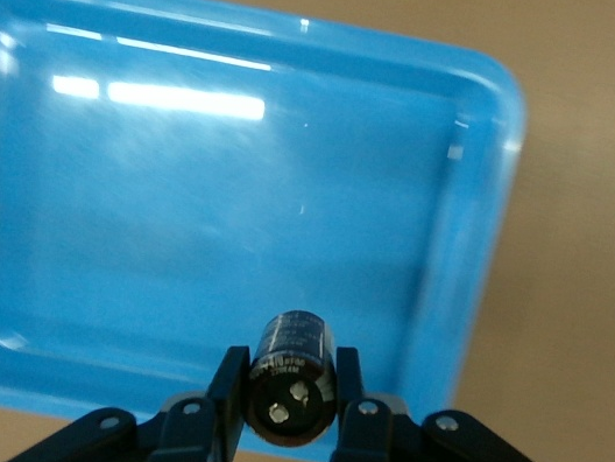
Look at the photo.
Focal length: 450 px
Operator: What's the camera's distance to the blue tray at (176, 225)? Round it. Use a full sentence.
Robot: The distance from the camera to the blue tray at (176, 225) is 0.29 m.
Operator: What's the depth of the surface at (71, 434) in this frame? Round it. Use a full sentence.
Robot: Judging by eye, the surface at (71, 434) is 0.11 m from the camera.
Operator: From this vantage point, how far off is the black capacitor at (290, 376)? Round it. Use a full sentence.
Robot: Looking through the camera, the black capacitor at (290, 376) is about 0.14 m away.
